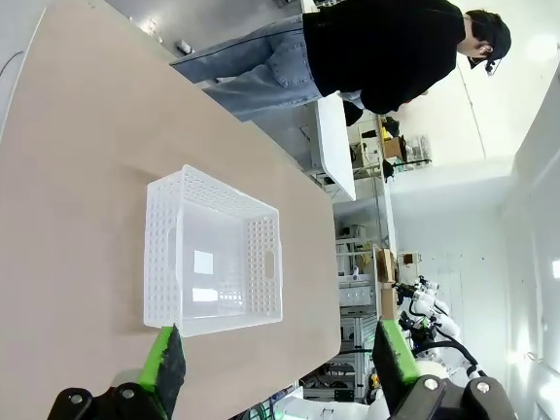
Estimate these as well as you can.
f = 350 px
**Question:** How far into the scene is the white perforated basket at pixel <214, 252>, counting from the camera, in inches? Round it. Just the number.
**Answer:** 23

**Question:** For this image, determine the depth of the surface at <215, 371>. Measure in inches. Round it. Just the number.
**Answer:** 21

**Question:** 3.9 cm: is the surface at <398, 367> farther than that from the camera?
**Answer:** Yep.

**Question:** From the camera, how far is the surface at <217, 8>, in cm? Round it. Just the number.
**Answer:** 227

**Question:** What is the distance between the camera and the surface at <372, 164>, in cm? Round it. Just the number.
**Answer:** 429

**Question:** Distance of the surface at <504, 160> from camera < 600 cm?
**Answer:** Yep.

